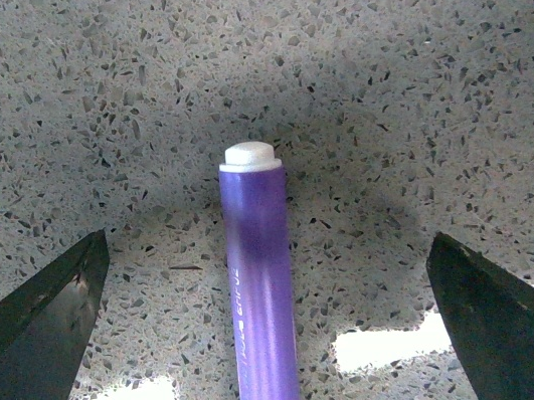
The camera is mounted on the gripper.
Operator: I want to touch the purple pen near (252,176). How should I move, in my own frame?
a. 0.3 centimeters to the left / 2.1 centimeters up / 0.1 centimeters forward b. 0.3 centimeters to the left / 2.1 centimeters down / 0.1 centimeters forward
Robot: a.
